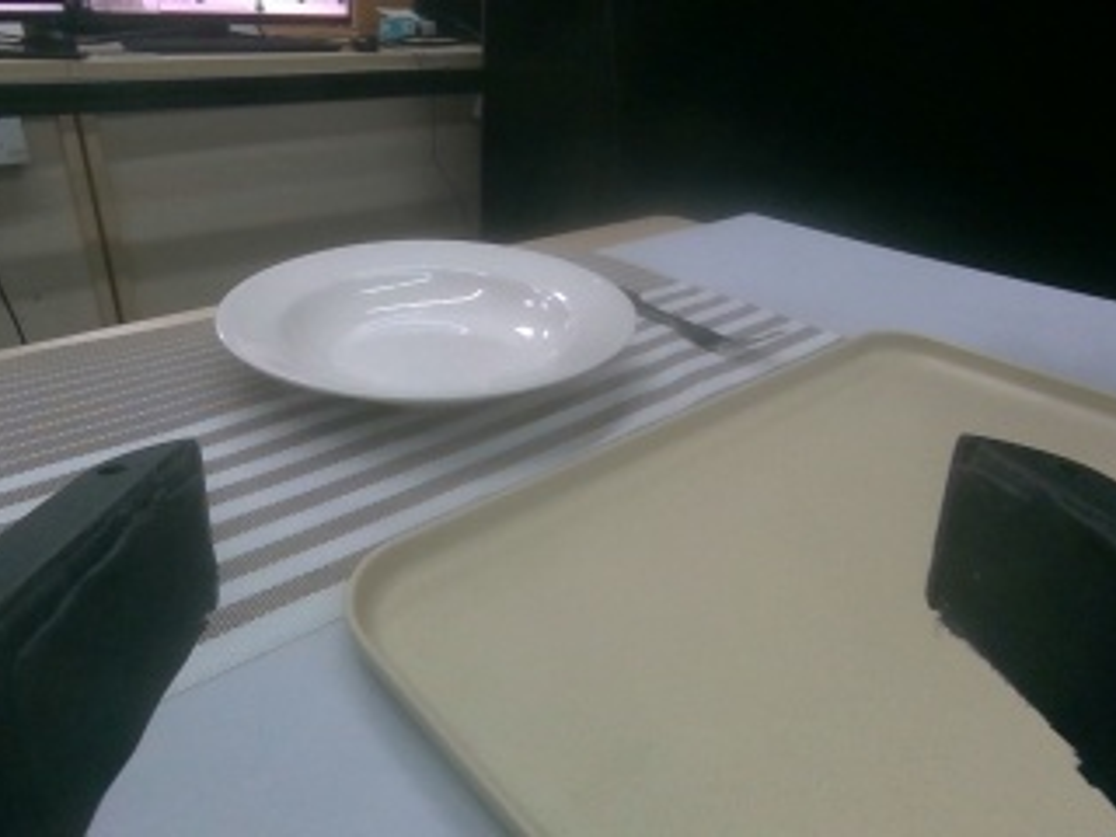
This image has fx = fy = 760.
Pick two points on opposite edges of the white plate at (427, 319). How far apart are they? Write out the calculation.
True span ≈ 20.8 cm
Edge pixels: (214, 322), (636, 322)
Span in the image = 636 − 214 = 422 px
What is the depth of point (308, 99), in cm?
116.8
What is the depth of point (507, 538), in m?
0.278
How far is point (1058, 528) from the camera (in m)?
0.072
